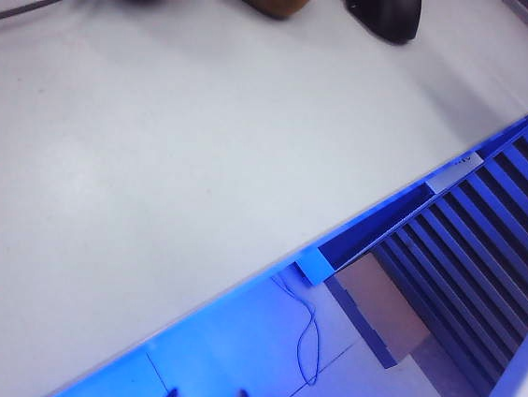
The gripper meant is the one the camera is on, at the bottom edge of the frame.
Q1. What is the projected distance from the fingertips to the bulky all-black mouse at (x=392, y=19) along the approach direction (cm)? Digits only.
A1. 30.6

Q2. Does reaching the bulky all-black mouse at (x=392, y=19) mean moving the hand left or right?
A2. right

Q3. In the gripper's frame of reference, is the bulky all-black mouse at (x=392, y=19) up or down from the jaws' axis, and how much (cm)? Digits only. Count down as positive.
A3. -5.9

